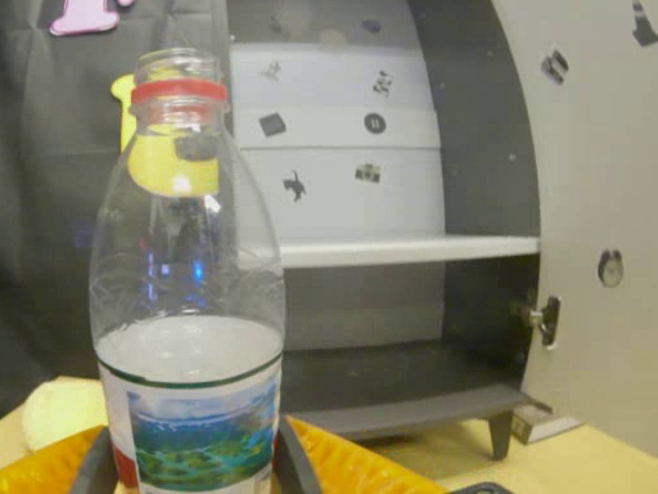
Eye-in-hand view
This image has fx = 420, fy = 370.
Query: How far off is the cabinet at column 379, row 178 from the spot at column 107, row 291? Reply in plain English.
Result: Around 25.6 inches, point to point.
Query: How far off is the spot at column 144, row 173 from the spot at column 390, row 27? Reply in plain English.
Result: Around 31.6 inches, point to point.
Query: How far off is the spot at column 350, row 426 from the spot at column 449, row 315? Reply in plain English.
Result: Around 13.8 inches, point to point.
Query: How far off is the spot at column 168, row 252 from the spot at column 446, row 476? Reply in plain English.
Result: Around 22.7 inches, point to point.
